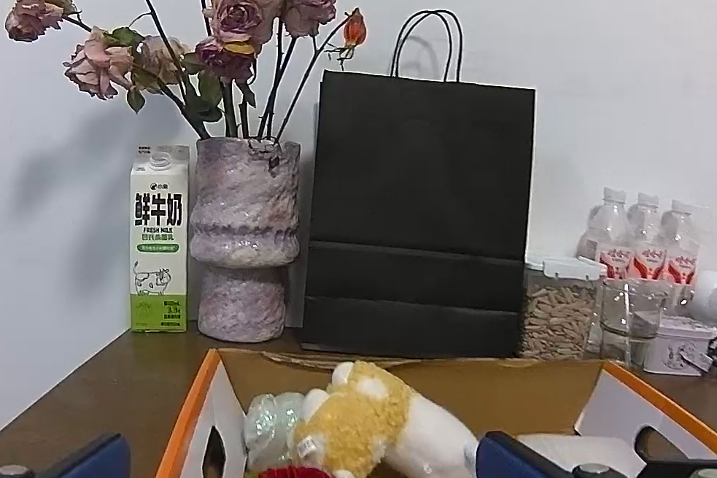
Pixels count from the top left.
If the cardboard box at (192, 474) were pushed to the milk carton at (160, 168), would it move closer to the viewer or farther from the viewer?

farther

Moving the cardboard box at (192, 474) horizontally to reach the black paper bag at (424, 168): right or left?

right

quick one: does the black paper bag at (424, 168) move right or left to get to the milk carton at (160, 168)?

left

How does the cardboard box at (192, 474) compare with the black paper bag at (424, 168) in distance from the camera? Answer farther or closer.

closer

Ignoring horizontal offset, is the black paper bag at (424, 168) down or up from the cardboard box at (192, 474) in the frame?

up

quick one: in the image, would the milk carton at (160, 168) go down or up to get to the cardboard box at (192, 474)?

down

